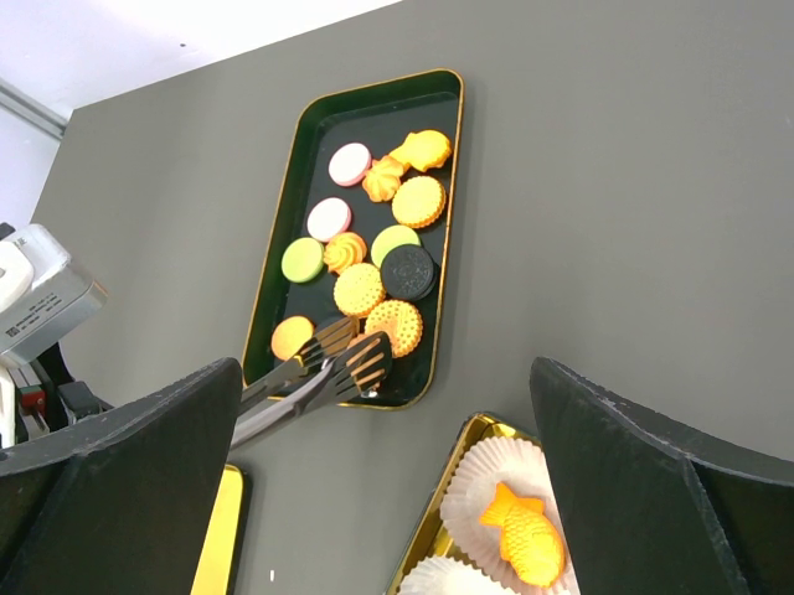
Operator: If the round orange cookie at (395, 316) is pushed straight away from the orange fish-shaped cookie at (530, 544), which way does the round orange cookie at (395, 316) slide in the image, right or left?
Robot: Left.
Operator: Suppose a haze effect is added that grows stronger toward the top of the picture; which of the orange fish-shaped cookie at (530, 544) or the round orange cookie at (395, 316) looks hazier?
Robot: The round orange cookie.
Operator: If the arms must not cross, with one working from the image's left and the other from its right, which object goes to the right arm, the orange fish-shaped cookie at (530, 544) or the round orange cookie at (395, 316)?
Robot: The orange fish-shaped cookie.
